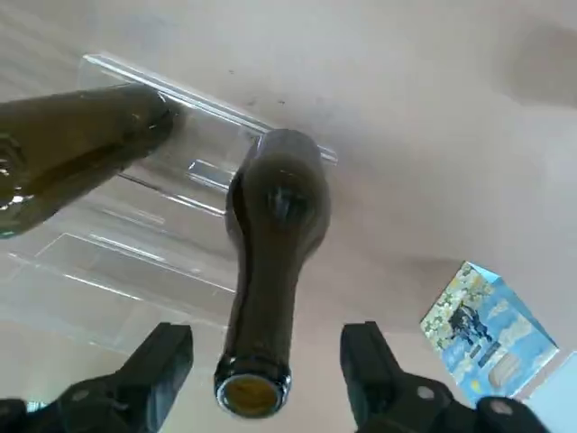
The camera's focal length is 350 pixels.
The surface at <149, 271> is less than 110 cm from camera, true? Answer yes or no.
Yes
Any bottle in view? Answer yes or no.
Yes
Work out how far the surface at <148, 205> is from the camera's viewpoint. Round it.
44 cm
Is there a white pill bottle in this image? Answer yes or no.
No
